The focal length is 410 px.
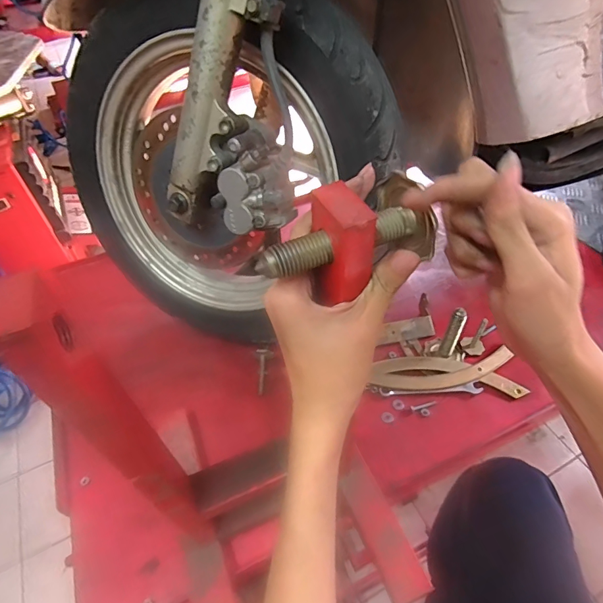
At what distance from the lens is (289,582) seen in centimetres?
23.5

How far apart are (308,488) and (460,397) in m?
0.373

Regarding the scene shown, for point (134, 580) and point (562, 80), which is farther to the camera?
point (134, 580)

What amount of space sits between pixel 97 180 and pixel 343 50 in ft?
1.206

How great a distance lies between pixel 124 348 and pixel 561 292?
619 millimetres

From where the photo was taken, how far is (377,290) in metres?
0.229

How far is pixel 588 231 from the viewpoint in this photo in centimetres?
78.3

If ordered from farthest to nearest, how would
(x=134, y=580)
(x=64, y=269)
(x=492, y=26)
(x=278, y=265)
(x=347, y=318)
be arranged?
(x=64, y=269) > (x=134, y=580) > (x=492, y=26) > (x=347, y=318) > (x=278, y=265)

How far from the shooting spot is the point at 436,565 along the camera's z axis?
0.478 meters

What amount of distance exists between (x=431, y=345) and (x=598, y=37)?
0.399m

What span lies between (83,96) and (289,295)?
452 millimetres

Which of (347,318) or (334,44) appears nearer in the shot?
(347,318)

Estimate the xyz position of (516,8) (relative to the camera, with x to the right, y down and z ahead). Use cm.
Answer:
(15.0, -20.4, 28.4)

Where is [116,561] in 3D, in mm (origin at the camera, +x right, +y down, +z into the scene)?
(-196, 276, 433)

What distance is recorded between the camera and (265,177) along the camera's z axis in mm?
403

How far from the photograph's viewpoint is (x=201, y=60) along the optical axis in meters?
0.362

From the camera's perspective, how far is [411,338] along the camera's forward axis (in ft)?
2.012

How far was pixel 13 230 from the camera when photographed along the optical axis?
1.128m

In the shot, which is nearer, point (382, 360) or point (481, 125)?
point (481, 125)

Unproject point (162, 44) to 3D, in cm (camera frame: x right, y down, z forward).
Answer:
(-15.4, -28.4, 45.0)

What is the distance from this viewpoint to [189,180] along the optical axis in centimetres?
42.5

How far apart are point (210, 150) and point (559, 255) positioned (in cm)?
32.3

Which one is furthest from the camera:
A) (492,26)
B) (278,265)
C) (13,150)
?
(13,150)
